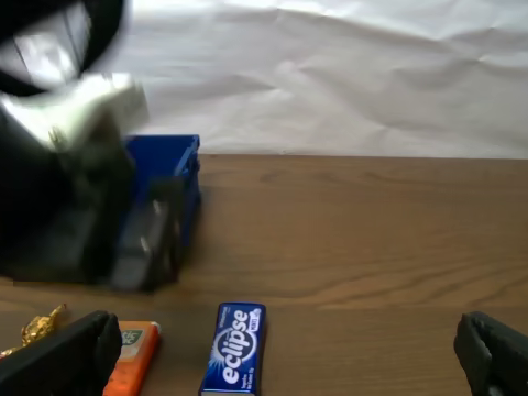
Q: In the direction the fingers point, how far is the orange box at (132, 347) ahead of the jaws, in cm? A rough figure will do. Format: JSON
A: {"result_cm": 11}
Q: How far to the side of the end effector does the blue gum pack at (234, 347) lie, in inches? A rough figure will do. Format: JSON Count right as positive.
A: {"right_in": -2}
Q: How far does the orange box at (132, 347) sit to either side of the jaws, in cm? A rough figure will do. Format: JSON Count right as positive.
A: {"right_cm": -12}
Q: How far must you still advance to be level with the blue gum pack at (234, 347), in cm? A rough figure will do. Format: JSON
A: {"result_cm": 11}
